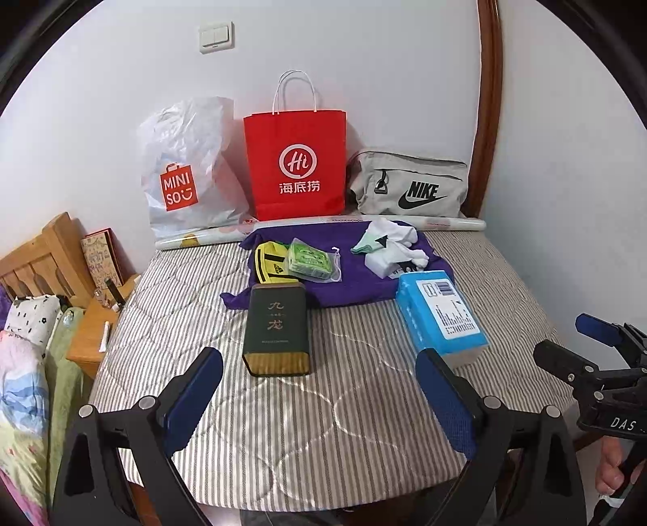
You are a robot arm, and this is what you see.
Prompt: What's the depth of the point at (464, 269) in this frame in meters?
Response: 0.487 m

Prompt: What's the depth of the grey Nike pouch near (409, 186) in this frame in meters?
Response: 0.559 m

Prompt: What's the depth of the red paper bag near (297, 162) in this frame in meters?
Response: 0.520 m

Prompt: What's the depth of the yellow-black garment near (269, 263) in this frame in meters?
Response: 0.430 m

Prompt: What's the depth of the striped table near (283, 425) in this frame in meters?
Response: 0.262 m

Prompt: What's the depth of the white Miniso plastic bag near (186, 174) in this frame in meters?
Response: 0.438 m

